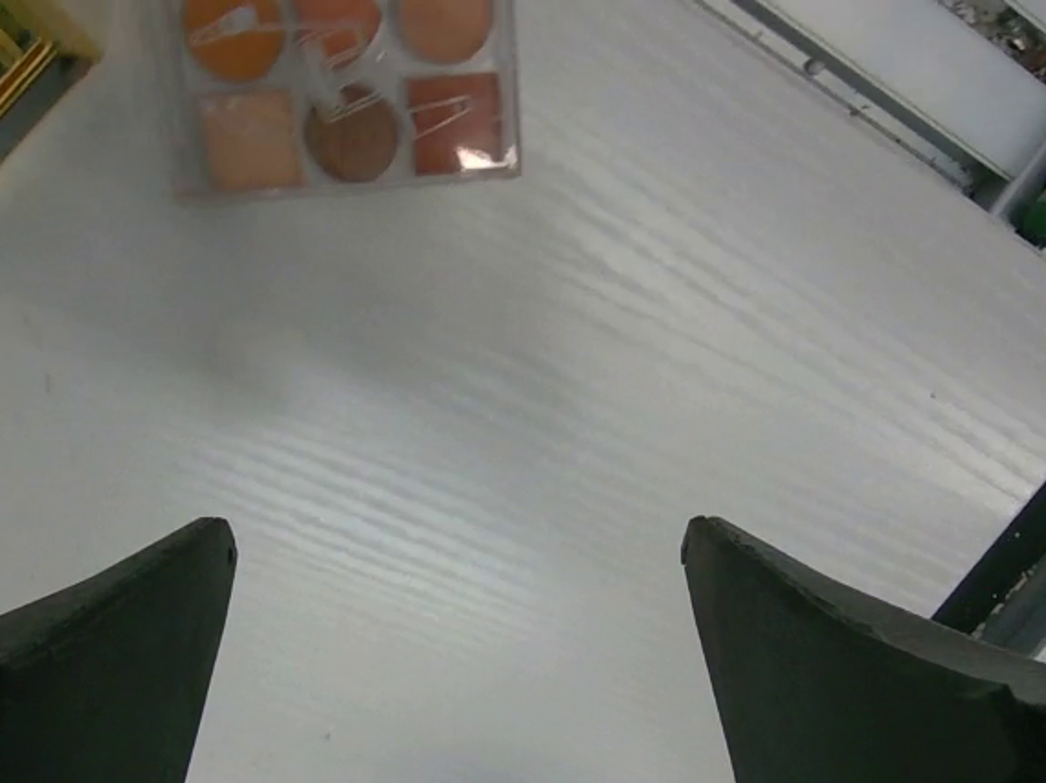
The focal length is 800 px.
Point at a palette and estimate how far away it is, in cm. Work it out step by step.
Location: (334, 92)
Edges: (169, 99), (516, 99)
Size in pixels = 516 - 169 = 347 px
Actual size ≈ 7.0 cm
Distance = focal length × actual size / size in pixels = 800 × 7.0 / 347 = 16.1 cm
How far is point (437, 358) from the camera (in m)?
0.186
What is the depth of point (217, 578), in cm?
14.0
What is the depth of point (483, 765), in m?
0.233
